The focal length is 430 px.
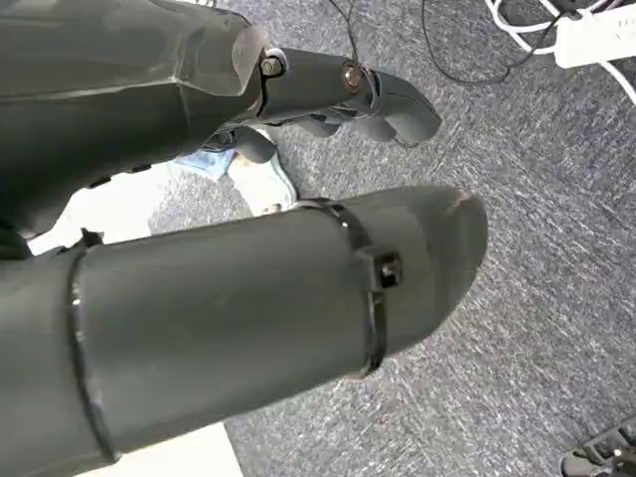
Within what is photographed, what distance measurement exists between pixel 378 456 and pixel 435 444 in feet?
0.497

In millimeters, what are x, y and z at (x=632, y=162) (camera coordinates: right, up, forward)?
(395, 95, 537)

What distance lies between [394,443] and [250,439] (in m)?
0.526

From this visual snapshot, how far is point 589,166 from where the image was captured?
57.4 centimetres

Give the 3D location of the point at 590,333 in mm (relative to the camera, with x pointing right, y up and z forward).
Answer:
(364, -127, 571)

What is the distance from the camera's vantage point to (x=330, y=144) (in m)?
0.982

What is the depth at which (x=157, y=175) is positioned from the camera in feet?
5.814

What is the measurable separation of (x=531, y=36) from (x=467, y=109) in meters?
0.136

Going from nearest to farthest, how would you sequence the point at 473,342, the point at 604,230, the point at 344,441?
the point at 604,230 < the point at 473,342 < the point at 344,441

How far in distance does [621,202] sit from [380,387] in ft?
1.740

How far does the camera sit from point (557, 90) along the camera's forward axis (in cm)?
60.5

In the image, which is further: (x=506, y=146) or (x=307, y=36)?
(x=307, y=36)

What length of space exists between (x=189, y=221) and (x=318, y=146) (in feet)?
2.321

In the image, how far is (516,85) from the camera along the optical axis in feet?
2.136

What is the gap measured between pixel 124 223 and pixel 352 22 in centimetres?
132.6

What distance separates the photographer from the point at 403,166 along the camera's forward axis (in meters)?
0.820

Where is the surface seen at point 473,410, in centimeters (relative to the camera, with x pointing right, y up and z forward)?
(25.5, -28.3, 70.3)

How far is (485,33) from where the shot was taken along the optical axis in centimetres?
68.8

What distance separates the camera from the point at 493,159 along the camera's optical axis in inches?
26.79

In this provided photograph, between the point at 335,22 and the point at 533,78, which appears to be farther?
the point at 335,22

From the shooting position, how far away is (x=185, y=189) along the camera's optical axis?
1.556 metres

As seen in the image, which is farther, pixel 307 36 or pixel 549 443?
pixel 307 36

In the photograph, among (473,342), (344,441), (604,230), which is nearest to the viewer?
(604,230)
